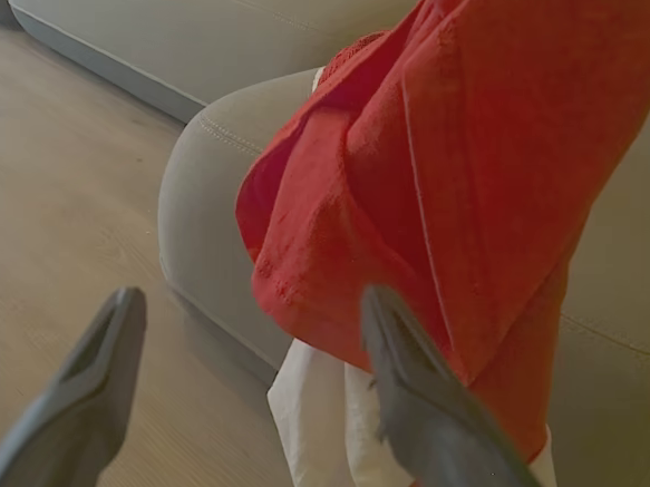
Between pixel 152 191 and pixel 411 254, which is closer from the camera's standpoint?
pixel 411 254

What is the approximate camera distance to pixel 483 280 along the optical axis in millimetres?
160

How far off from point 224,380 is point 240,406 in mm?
45

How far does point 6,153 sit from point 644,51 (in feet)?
3.896

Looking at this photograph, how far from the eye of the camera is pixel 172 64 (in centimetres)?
115.9

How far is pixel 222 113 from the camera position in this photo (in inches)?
22.90

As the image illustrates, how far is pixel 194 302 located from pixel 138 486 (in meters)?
0.216

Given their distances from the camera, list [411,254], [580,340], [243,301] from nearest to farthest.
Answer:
1. [411,254]
2. [580,340]
3. [243,301]

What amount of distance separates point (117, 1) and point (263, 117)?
2.786 ft

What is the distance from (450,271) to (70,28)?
146.5 cm

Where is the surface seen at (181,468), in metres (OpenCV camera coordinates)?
(-0.168, 0.262, 0.622)

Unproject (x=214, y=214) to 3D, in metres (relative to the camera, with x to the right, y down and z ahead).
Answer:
(-0.121, -0.031, 0.585)

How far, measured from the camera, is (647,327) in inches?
16.89

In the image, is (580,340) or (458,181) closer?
(458,181)

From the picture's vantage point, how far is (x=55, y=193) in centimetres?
98.5

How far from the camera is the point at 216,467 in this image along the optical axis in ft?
2.073

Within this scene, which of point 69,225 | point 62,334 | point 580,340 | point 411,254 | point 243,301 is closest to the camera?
point 411,254

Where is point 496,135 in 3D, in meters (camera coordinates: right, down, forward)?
(0.046, -0.029, 0.152)

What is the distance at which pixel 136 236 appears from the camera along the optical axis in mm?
936

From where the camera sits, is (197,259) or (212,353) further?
(212,353)

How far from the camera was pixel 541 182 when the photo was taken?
6.08 inches

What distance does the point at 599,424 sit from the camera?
43.4 cm

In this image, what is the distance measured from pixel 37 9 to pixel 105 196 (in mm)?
750
